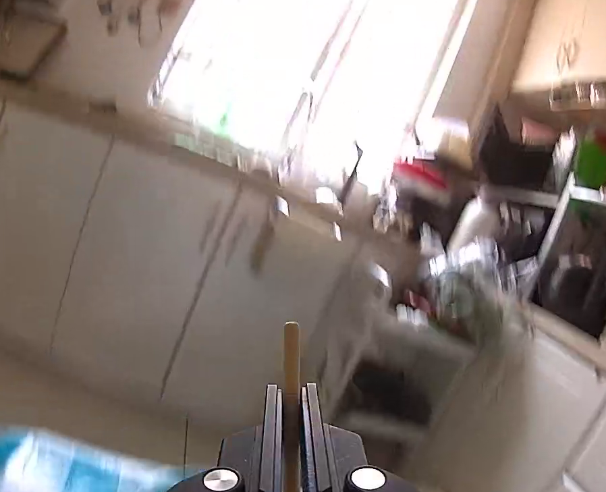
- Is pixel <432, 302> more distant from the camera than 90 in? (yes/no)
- No
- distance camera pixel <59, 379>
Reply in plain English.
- Relative to the camera, pixel <59, 379> sits at a depth of 43.0 in.
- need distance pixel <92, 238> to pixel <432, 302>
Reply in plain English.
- The real-world distance between pixel <92, 238> and pixel <432, 302> is approximately 37.7 in.
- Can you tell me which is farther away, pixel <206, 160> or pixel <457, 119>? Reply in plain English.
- Between pixel <457, 119> and pixel <206, 160>, the one that lies farther from the camera is pixel <457, 119>.
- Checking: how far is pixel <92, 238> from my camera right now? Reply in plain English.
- Pixel <92, 238> lies at roughly 41.7 in from the camera.
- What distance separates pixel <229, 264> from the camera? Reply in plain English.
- Pixel <229, 264> sits 45.2 in from the camera.
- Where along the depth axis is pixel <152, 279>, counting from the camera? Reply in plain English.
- The camera's distance to pixel <152, 279> comes out to 43.7 in.
